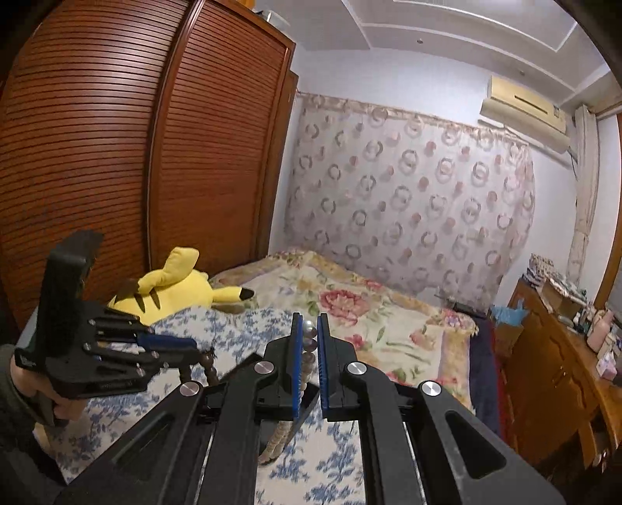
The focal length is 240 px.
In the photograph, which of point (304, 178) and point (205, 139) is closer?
point (205, 139)

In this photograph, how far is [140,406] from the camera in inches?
10.07

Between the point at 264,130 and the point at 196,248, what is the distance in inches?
29.48

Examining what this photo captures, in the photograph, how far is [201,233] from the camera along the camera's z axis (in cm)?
107.8

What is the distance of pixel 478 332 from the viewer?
3.502 feet

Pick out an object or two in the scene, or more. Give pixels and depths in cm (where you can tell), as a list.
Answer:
- brown beads (208,367): 19.5 cm
- wooden wardrobe (117,155): 58.3 cm
- pearl necklace (310,332)

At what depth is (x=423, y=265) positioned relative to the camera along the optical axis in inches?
76.62

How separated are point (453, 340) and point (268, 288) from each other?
971 mm

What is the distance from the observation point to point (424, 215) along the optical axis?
183.9cm

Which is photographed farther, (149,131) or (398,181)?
(398,181)

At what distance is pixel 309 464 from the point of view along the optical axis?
24.4 cm

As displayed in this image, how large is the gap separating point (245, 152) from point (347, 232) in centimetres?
128.9

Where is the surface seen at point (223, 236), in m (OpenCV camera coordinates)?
(-0.462, -0.139, 1.229)

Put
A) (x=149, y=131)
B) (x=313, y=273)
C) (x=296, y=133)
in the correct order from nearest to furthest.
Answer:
(x=149, y=131)
(x=313, y=273)
(x=296, y=133)

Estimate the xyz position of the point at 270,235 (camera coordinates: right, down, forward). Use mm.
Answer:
(-409, -272, 2466)

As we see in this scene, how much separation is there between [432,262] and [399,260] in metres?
0.304

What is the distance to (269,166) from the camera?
4.470 feet

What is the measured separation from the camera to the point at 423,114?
5.206ft
